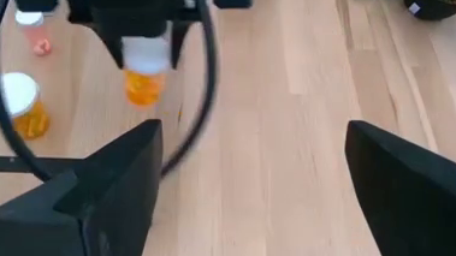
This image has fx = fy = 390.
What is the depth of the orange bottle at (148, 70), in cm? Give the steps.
True size: about 4.2 cm
Endpoints: (123, 71), (166, 70)
Size in pixels = sqrt((166 - 123)^2 + (71 - 70)^2) = 43 px
Depth = focal length * true size / size in pixels = 390 * 4.2 / 43 = 38.1 cm
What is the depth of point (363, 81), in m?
0.547
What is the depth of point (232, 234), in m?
0.415
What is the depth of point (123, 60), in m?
0.353
